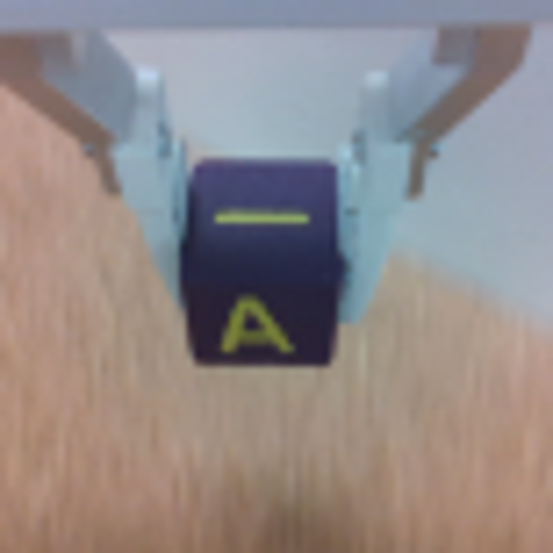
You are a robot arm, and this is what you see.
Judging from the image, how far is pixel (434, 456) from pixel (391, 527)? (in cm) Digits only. 4
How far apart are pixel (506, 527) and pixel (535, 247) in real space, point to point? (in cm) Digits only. 12
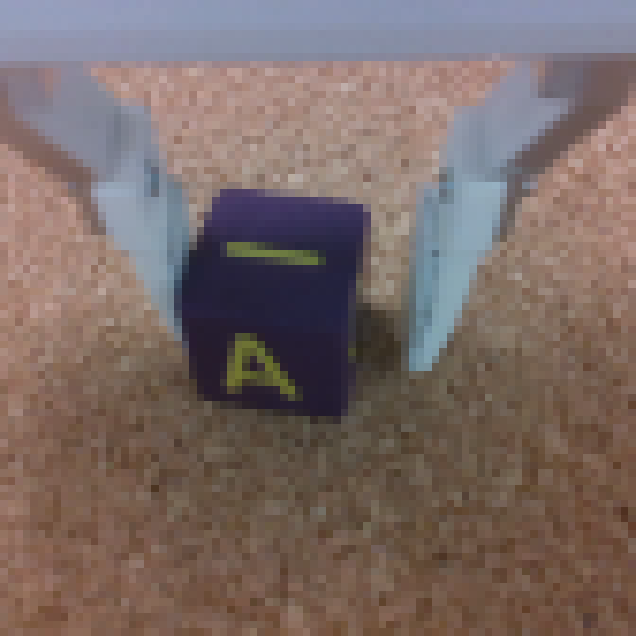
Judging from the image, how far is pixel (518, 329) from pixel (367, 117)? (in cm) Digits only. 9
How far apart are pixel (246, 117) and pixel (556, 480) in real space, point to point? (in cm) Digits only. 14
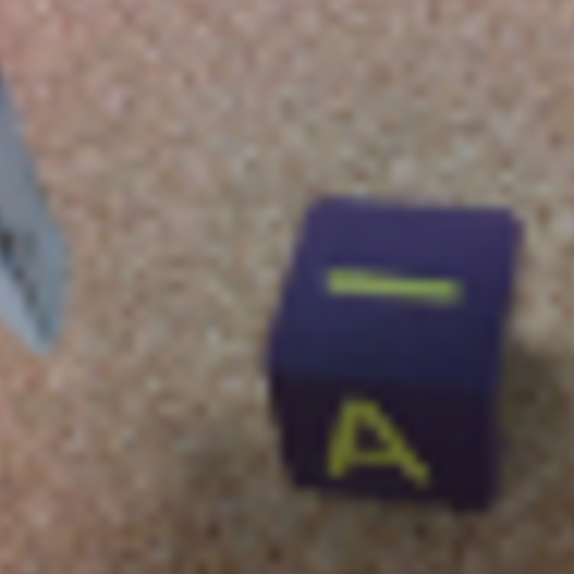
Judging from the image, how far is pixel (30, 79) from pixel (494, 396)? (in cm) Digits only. 15
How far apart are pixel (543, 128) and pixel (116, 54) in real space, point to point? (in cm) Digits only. 10
